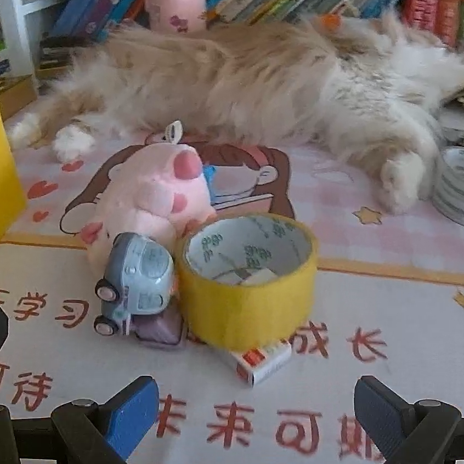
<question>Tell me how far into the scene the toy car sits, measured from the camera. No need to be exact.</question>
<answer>about 0.20 m</answer>
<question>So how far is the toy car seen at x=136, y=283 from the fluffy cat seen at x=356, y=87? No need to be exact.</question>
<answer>about 0.31 m</answer>
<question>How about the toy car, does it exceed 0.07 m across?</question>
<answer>no</answer>
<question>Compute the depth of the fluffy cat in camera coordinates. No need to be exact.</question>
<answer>about 0.37 m</answer>
